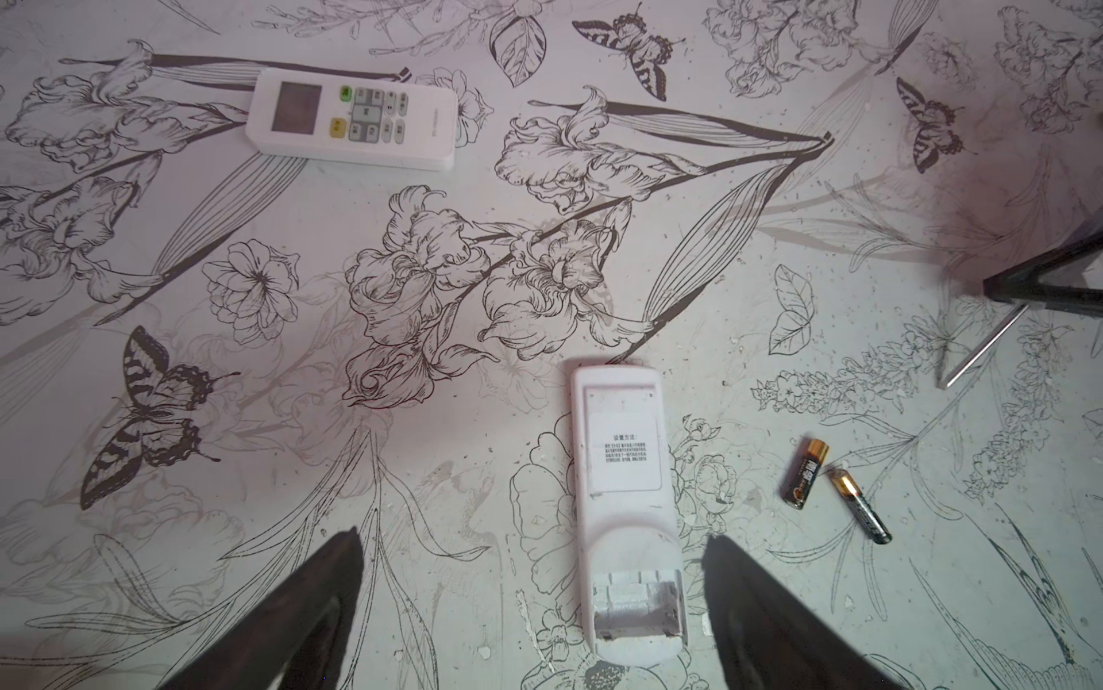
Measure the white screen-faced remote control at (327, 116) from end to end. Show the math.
Physical span ≈ 13.0 cm
Endpoints: (250, 108), (454, 131)
Span in the image = √((454 - 250)² + (131 - 108)²) = 205 px
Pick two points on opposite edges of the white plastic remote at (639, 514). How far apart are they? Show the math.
Physical span ≈ 5.6 cm
Endpoints: (577, 518), (676, 513)
Span in the image = √((676 - 577)² + (518 - 513)²) = 99 px
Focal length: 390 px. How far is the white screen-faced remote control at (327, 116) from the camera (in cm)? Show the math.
Distance from the camera = focal length × physical span / span in the image = 390 × 13.0 / 205 = 24.7 cm
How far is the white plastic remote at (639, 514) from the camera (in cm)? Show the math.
Distance from the camera = focal length × physical span / span in the image = 390 × 5.6 / 99 = 22.1 cm
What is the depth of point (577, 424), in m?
0.226
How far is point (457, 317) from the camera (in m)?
0.248
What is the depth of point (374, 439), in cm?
22.6
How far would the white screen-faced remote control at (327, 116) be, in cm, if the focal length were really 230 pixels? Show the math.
Distance from the camera = focal length × physical span / span in the image = 230 × 13.0 / 205 = 14.6 cm
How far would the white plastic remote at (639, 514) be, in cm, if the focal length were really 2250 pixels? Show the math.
Distance from the camera = focal length × physical span / span in the image = 2250 × 5.6 / 99 = 127.3 cm
